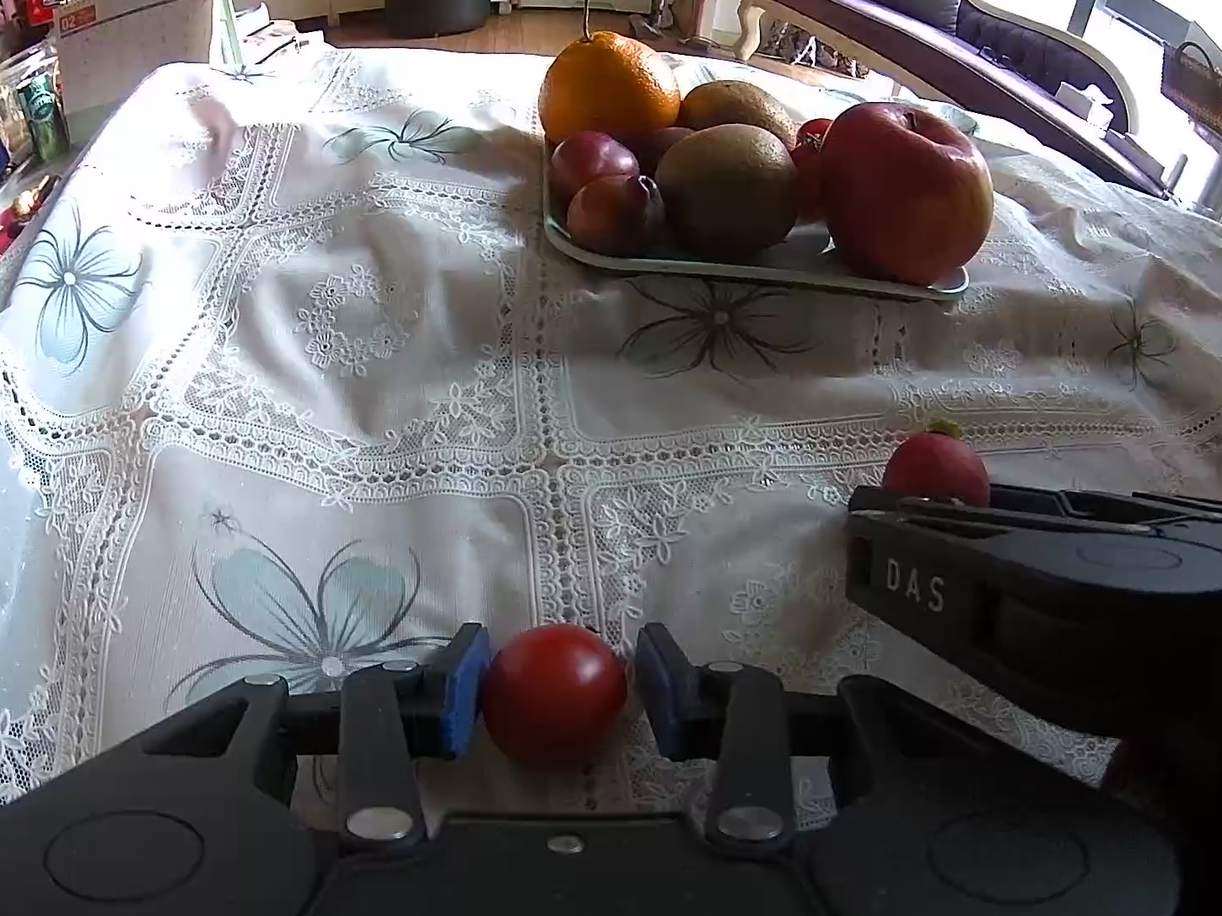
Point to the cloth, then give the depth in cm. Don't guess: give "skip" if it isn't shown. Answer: x=360, y=380, 20.6 cm
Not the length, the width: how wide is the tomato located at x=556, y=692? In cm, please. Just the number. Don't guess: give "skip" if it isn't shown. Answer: 3.0
